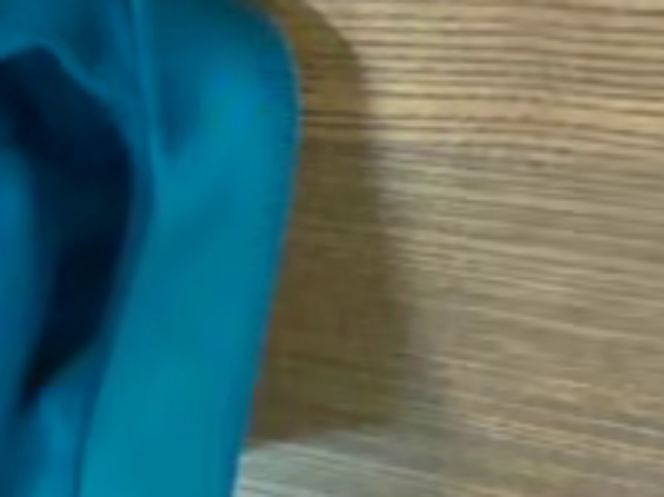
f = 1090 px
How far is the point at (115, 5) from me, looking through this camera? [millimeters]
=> 210 mm
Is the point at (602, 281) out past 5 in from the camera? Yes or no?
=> yes
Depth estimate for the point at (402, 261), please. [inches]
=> 10 in
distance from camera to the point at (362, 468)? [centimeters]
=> 28 cm
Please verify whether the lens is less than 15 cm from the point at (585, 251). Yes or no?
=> no
